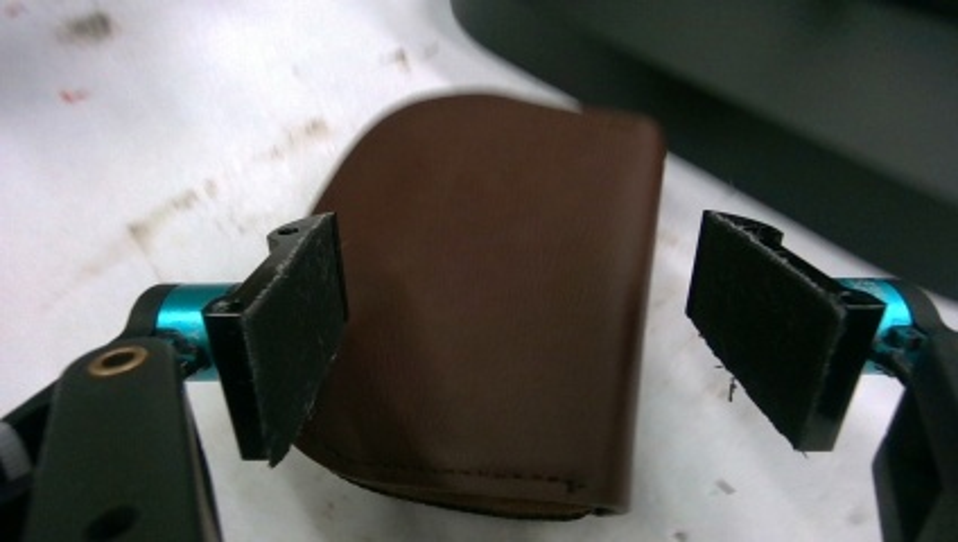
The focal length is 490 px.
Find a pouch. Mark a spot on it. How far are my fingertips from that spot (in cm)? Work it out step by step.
Where the fingertips would meet: pixel (517, 299), depth ≈ 11.2 cm
Pouch: pixel (498, 281), depth ≈ 10.8 cm
Forward = object depth − fingertip depth = 10.8 − 11.2 = -0.4 cm
Right of the fingertips ≈ -0.4 cm
Down from the fingertips ≈ -0.4 cm
Distance = √(forward² + right² + down²) = √((-0.4)² + (-0.4)² + (-0.4)²) = 0.7 cm
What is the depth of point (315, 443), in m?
0.084
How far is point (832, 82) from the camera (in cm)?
18.0
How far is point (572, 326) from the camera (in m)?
0.101
